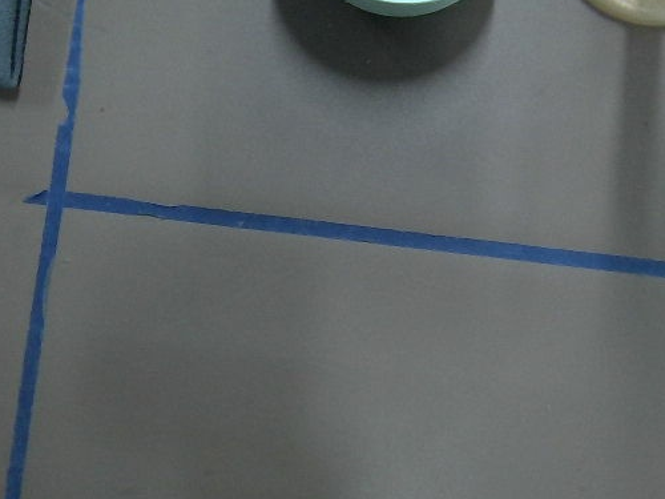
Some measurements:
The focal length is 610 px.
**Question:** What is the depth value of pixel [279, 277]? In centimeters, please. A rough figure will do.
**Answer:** In this image, the depth of pixel [279, 277] is roughly 37 cm.

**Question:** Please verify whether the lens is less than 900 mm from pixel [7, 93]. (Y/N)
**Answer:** Y

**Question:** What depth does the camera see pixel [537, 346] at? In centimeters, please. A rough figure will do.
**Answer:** The camera is separated from pixel [537, 346] by 37 cm.

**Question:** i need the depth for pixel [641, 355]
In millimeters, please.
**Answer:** Pixel [641, 355] is at a depth of 366 mm.

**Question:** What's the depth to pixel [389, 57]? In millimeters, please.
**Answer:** Looking through the camera, pixel [389, 57] is about 382 mm away.

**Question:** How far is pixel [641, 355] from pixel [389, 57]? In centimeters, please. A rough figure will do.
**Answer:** The distance separating pixel [641, 355] and pixel [389, 57] is roughly 24 cm.

